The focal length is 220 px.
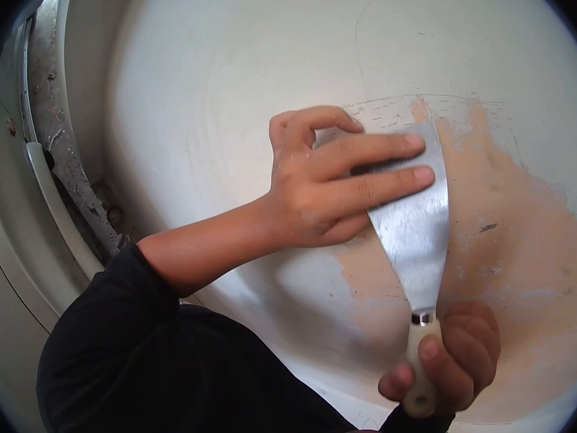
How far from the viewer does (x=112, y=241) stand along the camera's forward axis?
1084 millimetres

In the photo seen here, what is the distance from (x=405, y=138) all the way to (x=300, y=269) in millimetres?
255

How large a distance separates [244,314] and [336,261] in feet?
1.861

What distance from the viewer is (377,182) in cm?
12.8

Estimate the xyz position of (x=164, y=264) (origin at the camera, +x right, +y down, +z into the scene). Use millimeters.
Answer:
(-143, 55, 224)

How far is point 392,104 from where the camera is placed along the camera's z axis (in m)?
0.129

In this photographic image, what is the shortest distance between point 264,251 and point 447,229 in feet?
0.536

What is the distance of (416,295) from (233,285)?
55.8 centimetres

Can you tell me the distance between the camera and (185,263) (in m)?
0.226

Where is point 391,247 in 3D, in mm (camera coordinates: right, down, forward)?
(67, 20, 134)

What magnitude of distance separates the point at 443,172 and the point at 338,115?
3.10 inches

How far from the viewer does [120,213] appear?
1.109 meters

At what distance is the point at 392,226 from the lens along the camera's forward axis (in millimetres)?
136

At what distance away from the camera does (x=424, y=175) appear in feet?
0.380

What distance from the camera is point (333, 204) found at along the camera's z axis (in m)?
0.138

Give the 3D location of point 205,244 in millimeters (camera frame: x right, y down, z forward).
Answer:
(-89, 30, 226)

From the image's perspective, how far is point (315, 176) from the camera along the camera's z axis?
0.143 metres
